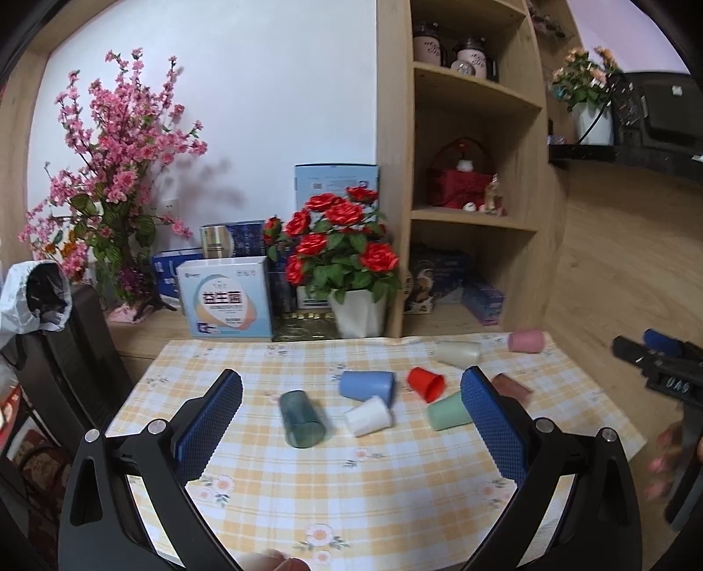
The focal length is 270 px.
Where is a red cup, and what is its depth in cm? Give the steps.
Location: (425, 384)
Edges: (416, 393), (435, 373)
Size in pixels = √((435 − 416)² + (393 − 373)²) = 28 px
Real size ≈ 5.5 cm
Distance = focal length × real size / size in pixels = 270 × 5.5 / 28 = 53.0 cm
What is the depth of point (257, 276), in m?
0.725
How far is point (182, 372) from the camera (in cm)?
57.2
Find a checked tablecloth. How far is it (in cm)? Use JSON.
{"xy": [352, 492], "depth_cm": 33.6}
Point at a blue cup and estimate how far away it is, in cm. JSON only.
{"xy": [367, 386], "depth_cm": 50.0}
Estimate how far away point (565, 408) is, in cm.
44.3
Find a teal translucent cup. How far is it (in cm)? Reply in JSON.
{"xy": [301, 419], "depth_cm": 40.4}
